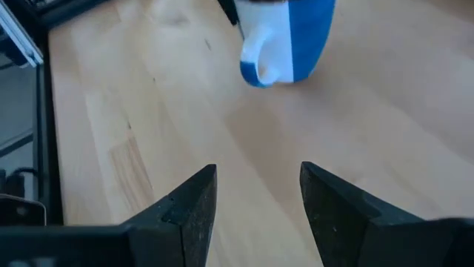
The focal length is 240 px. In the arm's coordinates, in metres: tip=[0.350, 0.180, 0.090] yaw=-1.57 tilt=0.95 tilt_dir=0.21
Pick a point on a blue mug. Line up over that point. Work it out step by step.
Blue mug: pixel (296, 37)
Spot straight below the gripper: (285, 222)
Offset right in the image ≈ 0.029 m
Offset up in the image ≈ 0.129 m
Image right, in the arm's axes = (cos(yaw), sin(yaw)) = (cos(-1.57), sin(-1.57)) = (0.001, -1.000)
Image up, in the arm's axes = (-sin(yaw), cos(yaw)) = (1.000, 0.001)
Move = offset right × image right + offset up × image up = 0.029 × (0.001, -1.000) + 0.129 × (1.000, 0.001) = (0.129, -0.029) m
New position = tip + move = (0.350, 0.180) + (0.129, -0.029) = (0.479, 0.151) m
Length of the move = √(0.129² + (-0.029)²) = 0.132 m
Lined up before the move (within 0.02 m)? 0.132 ≥ 0.02, so no
